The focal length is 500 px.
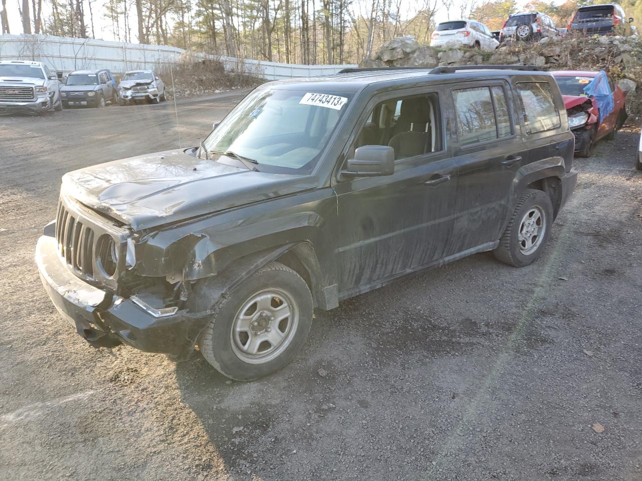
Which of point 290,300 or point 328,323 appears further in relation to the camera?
point 328,323

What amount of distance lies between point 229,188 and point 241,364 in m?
1.13

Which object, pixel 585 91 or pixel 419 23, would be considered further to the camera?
pixel 419 23

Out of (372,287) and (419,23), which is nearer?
(372,287)

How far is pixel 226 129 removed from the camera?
4398mm

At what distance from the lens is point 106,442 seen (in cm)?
281

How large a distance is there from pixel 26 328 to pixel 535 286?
4545 millimetres

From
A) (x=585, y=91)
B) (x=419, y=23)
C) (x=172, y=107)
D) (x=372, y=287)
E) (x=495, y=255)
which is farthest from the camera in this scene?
(x=419, y=23)

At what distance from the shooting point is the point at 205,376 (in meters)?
3.44

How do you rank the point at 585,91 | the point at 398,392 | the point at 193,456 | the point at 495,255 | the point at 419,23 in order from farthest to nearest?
the point at 419,23 > the point at 585,91 > the point at 495,255 > the point at 398,392 > the point at 193,456

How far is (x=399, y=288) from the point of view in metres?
4.86

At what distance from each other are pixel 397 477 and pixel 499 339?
1752 mm

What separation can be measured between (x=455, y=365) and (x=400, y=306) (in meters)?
0.96

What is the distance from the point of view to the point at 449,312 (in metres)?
4.39

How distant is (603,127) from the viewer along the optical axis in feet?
36.7

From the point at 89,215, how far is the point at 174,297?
82 cm

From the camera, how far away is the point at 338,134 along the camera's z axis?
11.7ft

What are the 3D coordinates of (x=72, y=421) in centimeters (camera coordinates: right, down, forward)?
(-147, 107, 296)

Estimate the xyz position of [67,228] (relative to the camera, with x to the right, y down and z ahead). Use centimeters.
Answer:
(-169, -8, 334)

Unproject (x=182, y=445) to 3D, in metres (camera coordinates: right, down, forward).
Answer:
(-0.78, 1.15, 2.81)

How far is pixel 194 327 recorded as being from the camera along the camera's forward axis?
2896mm

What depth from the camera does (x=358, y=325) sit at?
4160 mm

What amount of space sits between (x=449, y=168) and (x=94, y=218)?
107 inches
